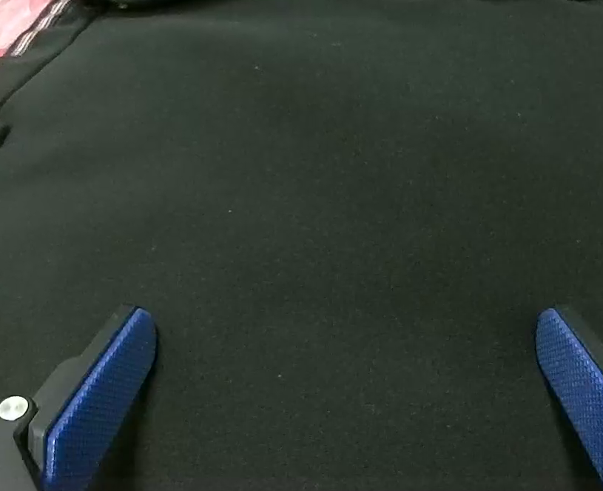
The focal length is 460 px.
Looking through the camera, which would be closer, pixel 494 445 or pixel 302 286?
pixel 494 445

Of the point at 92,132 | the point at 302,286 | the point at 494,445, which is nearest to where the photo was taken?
the point at 494,445

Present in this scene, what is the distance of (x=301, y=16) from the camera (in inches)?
5.67

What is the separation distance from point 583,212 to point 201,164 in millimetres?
105

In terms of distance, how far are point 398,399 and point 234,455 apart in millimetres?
39

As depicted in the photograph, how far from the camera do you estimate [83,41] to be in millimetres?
181

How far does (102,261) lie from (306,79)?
0.265ft

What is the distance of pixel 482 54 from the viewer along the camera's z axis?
0.396 ft

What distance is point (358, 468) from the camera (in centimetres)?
9.0

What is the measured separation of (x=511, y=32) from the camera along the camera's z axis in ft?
0.399

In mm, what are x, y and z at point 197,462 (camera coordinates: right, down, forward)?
(-24, 51, 96)

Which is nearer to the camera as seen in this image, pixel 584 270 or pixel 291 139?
pixel 584 270

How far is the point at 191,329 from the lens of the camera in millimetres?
108

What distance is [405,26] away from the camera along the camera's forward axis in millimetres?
131

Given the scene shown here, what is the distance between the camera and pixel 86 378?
82mm

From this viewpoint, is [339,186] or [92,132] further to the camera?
[92,132]

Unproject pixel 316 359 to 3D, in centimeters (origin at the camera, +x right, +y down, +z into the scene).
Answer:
(0.3, 2.6, 10.1)

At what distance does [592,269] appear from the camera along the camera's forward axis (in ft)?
0.309

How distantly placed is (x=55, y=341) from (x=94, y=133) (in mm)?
73

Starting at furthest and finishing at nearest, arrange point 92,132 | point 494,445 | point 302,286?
1. point 92,132
2. point 302,286
3. point 494,445

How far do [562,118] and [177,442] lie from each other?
0.130m

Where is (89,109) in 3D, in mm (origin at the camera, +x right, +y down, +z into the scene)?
(-81, -48, 154)

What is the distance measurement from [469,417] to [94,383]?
0.078 m
